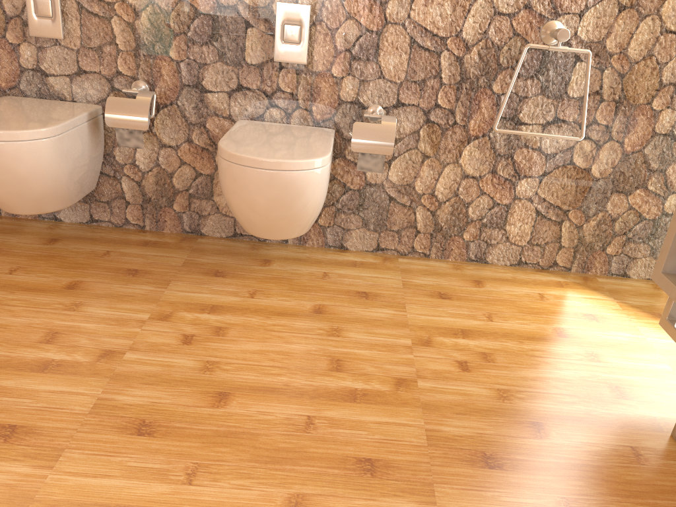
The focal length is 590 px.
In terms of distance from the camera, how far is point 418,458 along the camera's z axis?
1.39 m

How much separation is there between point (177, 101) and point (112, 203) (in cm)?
51

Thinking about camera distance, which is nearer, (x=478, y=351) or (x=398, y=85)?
(x=478, y=351)

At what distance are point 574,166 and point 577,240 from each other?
316 millimetres

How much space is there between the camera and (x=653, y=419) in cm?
162

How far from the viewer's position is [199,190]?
2.34 meters

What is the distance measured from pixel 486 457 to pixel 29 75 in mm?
2044

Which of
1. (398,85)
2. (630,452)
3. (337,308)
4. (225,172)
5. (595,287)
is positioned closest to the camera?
(630,452)

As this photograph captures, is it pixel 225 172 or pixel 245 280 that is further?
pixel 245 280

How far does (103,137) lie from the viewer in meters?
2.25

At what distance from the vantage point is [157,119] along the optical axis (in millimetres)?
2228

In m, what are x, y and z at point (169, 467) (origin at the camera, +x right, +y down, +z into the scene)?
(-0.37, 0.47, 1.30)

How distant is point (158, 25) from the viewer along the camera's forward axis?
2.09 m

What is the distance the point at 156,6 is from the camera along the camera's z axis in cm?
206

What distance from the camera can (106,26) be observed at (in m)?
2.09

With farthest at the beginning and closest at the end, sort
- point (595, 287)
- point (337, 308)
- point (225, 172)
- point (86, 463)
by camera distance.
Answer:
point (595, 287), point (337, 308), point (225, 172), point (86, 463)

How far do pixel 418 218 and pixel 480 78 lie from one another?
1.90ft

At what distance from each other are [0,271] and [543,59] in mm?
2048

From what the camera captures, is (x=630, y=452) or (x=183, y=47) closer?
(x=630, y=452)

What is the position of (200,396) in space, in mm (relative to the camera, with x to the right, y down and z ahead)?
(-358, 372, 1523)

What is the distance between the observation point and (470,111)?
7.16 ft

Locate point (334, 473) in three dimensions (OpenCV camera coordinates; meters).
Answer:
(-0.01, 0.50, 1.33)

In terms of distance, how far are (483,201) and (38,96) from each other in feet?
5.75
